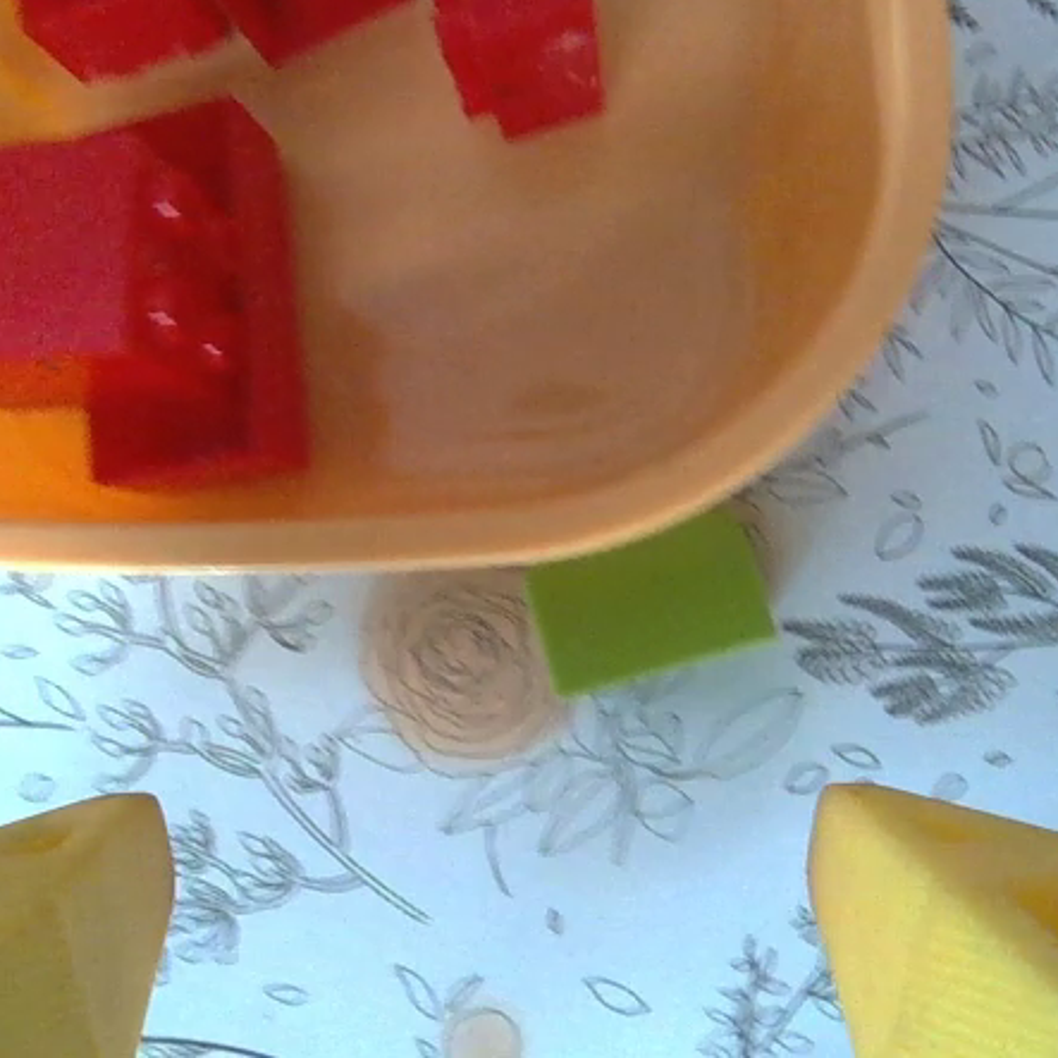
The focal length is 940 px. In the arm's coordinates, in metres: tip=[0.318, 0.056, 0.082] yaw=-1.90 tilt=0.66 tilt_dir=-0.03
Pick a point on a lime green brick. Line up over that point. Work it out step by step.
Lime green brick: at (672, 598)
Going straight down, the gripper lands at: (578, 767)
Error right in the image ≈ 0.018 m
Error up in the image ≈ 0.025 m
Image right, in the arm's axes = (cos(yaw), sin(yaw)) = (cos(-1.90), sin(-1.90)) = (-0.323, -0.946)
Image up, in the arm's axes = (-sin(yaw), cos(yaw)) = (0.946, -0.323)
Move = error right · image right + error up · image up = 0.018 · (-0.323, -0.946) + 0.025 · (0.946, -0.323) = (0.018, -0.025) m
Goal = tip + move = (0.318, 0.056) + (0.018, -0.025) = (0.336, 0.031) m
Distance to move = √(0.018² + (-0.025)²) = 0.031 m
Lined up to begin with (within 0.02 m)? 0.031 ≥ 0.02, so no
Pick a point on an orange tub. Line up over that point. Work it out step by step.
Orange tub: at (581, 328)
Going straight down, the gripper lands at: (578, 767)
Error right in the image ≈ 0.004 m
Error up in the image ≈ 0.075 m
Image right, in the arm's axes = (cos(yaw), sin(yaw)) = (cos(-1.90), sin(-1.90)) = (-0.323, -0.946)
Image up, in the arm's axes = (-sin(yaw), cos(yaw)) = (0.946, -0.323)
Move = error right · image right + error up · image up = 0.004 · (-0.323, -0.946) + 0.075 · (0.946, -0.323) = (0.070, -0.028) m
Goal = tip + move = (0.318, 0.056) + (0.070, -0.028) = (0.388, 0.028) m
Distance to move = √(0.070² + (-0.028)²) = 0.075 m
Lined up to begin with (within 0.02 m)? 0.075 ≥ 0.02, so no
